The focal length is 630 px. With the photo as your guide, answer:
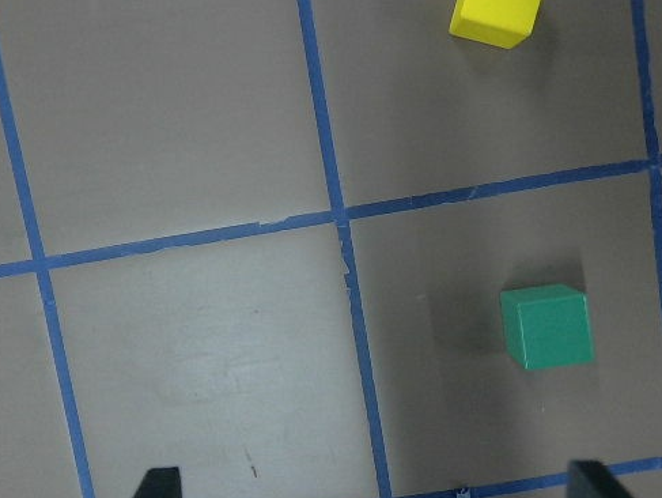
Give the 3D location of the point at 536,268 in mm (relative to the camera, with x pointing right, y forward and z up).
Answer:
(158, 490, -15)

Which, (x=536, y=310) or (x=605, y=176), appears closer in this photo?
(x=536, y=310)

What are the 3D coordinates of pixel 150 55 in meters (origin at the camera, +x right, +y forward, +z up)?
(-0.136, 0.474, 0.146)

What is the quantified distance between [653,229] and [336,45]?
27.9cm

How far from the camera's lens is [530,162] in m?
0.482

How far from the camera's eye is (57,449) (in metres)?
0.507

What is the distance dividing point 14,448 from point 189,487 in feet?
0.479

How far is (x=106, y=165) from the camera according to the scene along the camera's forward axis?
48.3 centimetres

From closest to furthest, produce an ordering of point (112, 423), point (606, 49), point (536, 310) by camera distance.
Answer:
point (536, 310) < point (606, 49) < point (112, 423)

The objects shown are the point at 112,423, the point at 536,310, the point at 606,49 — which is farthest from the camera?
the point at 112,423

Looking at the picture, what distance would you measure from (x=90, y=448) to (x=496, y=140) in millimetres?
403

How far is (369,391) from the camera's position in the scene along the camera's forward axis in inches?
19.70

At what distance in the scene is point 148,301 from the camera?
49.4 centimetres

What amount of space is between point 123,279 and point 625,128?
1.319 ft

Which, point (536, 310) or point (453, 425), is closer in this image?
point (536, 310)

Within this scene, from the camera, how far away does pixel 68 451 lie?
0.507 metres

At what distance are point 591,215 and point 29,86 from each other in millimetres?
441

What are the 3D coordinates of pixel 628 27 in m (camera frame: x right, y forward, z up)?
(0.221, 0.471, 0.164)

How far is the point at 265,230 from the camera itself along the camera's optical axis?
488 millimetres

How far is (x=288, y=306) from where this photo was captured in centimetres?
49.4

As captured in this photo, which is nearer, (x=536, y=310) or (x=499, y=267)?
(x=536, y=310)

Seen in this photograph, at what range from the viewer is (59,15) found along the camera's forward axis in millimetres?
472

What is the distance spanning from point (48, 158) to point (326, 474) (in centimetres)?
33.1
